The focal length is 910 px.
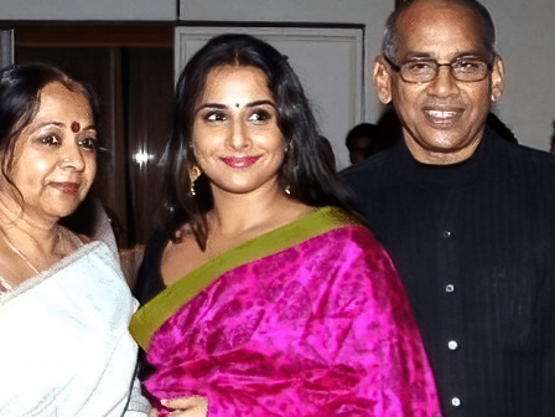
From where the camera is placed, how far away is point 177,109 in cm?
224

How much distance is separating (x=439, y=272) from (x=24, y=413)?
3.26ft

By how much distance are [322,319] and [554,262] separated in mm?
551

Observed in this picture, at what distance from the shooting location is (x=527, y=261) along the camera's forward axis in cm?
208

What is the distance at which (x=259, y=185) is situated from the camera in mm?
2172

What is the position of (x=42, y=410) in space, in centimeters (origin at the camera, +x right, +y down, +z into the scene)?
(-53, 45, 203)

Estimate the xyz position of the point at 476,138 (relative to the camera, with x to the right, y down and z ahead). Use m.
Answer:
(0.48, -0.17, 2.19)

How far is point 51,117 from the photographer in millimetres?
2094

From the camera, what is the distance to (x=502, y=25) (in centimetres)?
591

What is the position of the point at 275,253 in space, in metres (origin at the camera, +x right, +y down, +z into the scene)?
(0.00, 0.10, 2.08)

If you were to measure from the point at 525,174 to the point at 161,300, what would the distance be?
0.91 meters

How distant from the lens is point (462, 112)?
6.99 feet

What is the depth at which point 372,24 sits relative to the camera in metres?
5.82

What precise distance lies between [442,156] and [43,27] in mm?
4394

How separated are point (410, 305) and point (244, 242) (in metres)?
0.42

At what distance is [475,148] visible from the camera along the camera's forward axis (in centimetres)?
220

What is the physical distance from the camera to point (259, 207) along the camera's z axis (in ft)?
7.30

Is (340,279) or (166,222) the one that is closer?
(340,279)

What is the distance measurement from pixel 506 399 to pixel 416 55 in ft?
2.69
